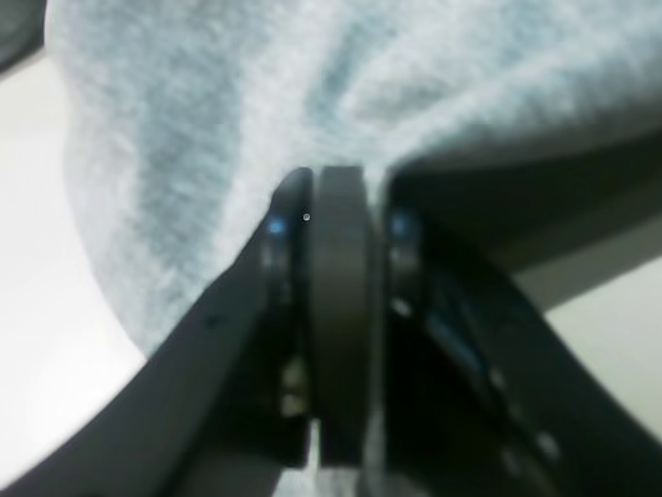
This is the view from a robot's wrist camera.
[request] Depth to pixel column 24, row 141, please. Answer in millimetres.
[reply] 233 millimetres
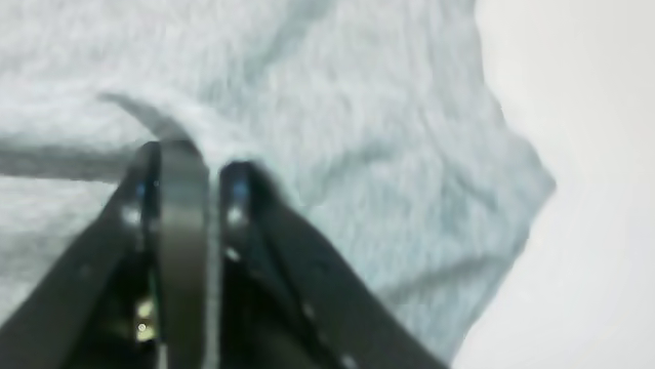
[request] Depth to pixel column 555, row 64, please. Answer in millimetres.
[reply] 241 millimetres
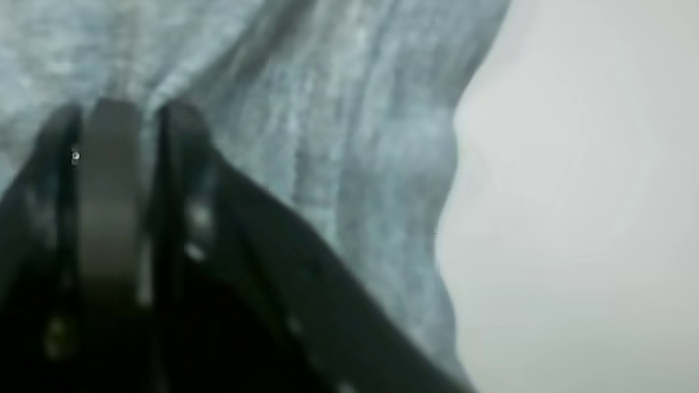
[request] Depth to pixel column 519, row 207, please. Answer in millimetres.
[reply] 137 millimetres
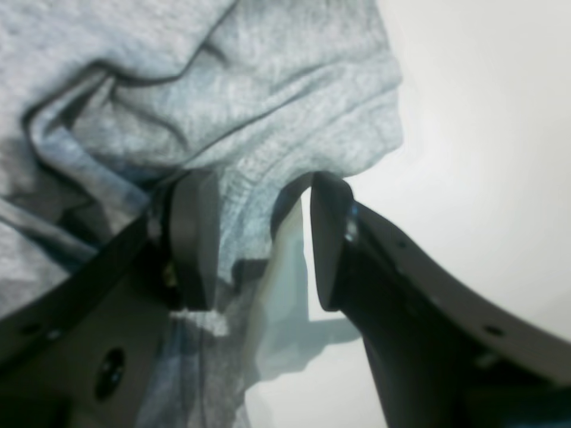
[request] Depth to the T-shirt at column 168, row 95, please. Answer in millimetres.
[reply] 102 millimetres
